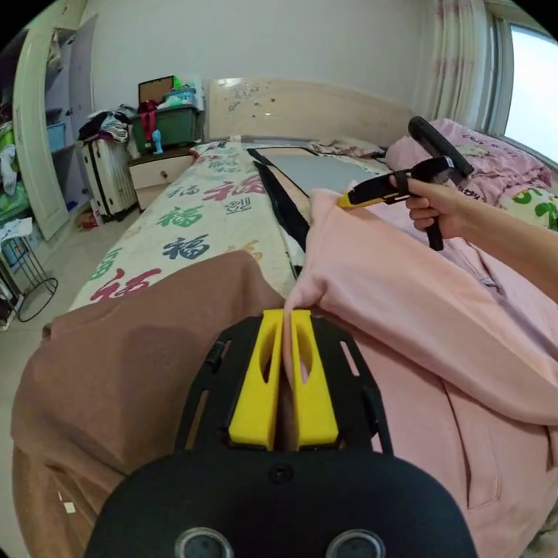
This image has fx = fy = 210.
If you measured from the camera, would the point at x=176, y=260 or the point at x=316, y=132 be closer?
=> point at x=176, y=260
Of the point at x=356, y=160 and the point at x=165, y=245, which sits deeper in the scene?
=> point at x=356, y=160
Tell me how far it is between the point at x=245, y=133 and the point at x=356, y=160. Use metres. Roughly is fine. Just the number.
=> 1.39
Can you see whether the point at x=453, y=252 or the point at x=245, y=133 is farther from the camera?
=> point at x=245, y=133
For the log: distance between the point at x=453, y=252 and the point at x=316, y=132? Use metres. Roughly is fine. Just the number.
=> 2.65
